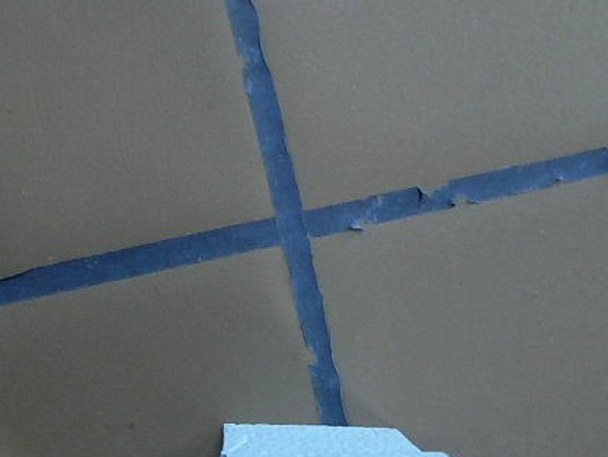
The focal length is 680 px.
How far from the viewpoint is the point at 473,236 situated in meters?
0.240

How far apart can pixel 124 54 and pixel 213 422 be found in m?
0.126

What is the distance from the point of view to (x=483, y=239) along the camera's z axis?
0.241 m

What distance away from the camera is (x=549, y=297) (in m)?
0.243

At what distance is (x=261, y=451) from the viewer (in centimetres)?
18.7

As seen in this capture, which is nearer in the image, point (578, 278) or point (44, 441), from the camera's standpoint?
point (44, 441)

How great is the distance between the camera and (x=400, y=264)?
236 mm

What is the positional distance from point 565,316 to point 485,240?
0.132ft

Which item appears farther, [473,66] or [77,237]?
[473,66]

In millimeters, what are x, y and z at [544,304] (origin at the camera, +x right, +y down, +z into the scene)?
(86, 27, 243)

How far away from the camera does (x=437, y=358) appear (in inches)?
9.30

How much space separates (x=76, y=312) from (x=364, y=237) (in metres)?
0.099

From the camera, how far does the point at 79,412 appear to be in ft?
0.718

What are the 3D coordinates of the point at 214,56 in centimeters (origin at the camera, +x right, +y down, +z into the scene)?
(-3.0, -5.9, 23.1)

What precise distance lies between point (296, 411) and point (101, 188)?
9.9 centimetres

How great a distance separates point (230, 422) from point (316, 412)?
2.9 cm

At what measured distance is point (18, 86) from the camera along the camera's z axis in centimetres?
22.2

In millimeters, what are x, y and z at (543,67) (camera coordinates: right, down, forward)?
(87, -58, 248)

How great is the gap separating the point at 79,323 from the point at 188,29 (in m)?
0.105

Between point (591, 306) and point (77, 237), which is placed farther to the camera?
point (591, 306)

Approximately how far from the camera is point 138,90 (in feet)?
0.745
